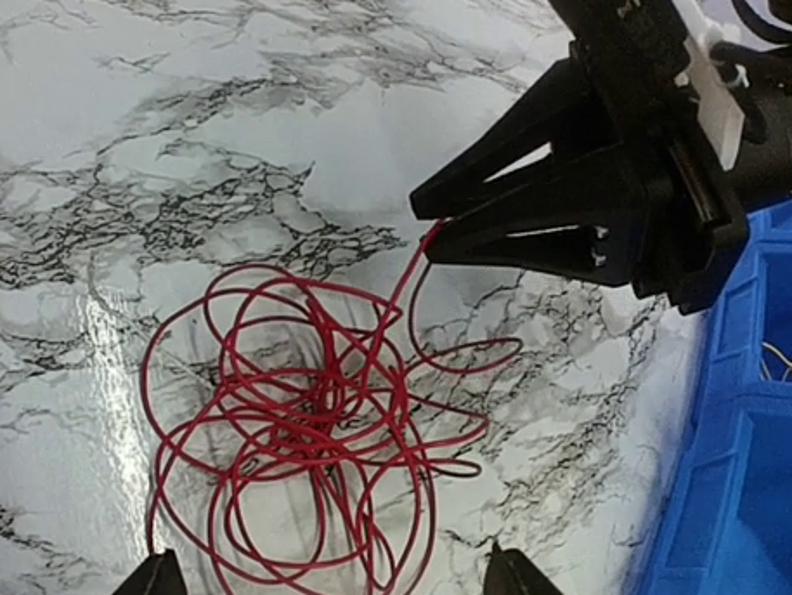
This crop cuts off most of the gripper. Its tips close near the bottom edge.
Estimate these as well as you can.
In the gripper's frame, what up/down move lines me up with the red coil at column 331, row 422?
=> 6 cm down.
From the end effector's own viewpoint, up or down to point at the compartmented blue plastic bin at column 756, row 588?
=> Down.
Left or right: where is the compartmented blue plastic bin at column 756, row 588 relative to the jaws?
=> Right.
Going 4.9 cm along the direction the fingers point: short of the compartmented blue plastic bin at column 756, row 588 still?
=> Yes.
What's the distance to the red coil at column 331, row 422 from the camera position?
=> Approx. 22 cm.
